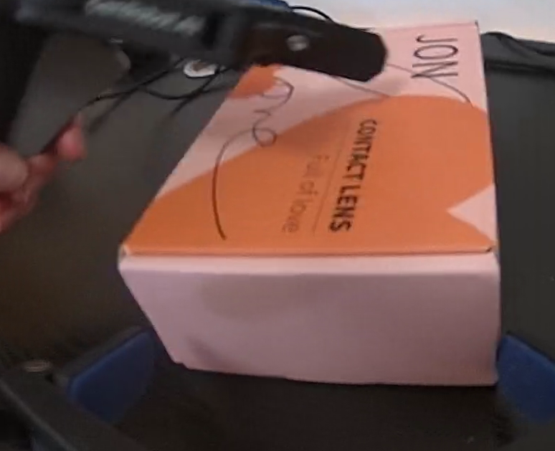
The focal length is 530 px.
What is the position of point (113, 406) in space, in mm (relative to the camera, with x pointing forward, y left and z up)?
(110, 37, -40)

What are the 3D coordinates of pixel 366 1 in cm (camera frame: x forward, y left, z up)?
(44.1, -7.8, 20.1)

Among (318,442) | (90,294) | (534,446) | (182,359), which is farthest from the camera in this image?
(90,294)

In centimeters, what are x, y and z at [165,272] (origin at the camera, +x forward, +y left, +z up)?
(14.1, 3.0, -1.3)

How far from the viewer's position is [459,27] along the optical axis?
0.221 m

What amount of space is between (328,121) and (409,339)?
3.12 inches

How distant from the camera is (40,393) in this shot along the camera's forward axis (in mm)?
82

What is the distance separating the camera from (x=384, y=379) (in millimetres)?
159

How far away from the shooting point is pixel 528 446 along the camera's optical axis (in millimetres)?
63

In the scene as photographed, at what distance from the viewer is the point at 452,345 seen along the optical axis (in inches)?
5.26

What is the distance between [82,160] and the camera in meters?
0.376

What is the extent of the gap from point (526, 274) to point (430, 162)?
0.079 meters

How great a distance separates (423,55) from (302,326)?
0.126 m

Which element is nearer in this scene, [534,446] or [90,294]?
[534,446]

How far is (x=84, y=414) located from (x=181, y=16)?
10.5 cm

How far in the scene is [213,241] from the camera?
0.137 m

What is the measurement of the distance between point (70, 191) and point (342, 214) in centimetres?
26.3

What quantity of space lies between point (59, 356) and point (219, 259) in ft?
0.431

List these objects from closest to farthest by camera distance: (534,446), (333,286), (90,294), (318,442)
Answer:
(534,446)
(333,286)
(318,442)
(90,294)

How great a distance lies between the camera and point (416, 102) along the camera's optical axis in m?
0.176

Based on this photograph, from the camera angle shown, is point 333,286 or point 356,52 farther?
point 356,52

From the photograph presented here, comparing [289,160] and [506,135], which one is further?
[506,135]

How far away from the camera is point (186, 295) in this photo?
0.146 m
